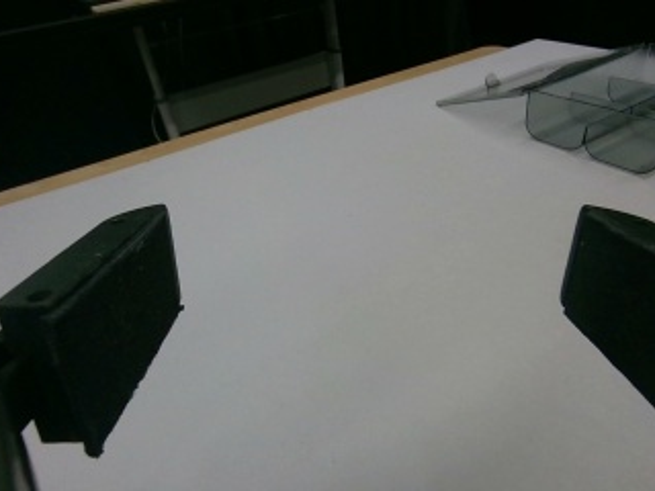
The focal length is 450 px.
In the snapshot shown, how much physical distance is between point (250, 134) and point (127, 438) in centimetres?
38.0

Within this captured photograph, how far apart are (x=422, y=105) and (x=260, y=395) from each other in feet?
1.360

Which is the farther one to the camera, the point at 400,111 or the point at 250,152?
the point at 400,111

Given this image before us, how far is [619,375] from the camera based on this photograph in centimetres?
20.4

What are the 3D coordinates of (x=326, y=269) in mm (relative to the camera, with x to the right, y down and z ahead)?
(0, 16, 299)

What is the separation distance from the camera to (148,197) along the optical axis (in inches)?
16.75

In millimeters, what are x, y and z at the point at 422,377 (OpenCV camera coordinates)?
(47, 65, 218)

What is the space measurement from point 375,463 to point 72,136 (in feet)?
6.357

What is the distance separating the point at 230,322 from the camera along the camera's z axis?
10.59 inches

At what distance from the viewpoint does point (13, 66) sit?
1577mm

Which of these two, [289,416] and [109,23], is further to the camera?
[109,23]

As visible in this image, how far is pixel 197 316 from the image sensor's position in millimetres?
278

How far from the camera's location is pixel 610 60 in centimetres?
44.4

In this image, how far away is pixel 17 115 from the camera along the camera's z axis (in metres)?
1.656

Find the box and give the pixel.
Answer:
[641,109]

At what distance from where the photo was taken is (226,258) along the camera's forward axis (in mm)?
324

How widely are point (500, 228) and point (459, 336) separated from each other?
0.354 ft

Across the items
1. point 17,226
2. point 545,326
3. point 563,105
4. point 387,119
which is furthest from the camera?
point 387,119
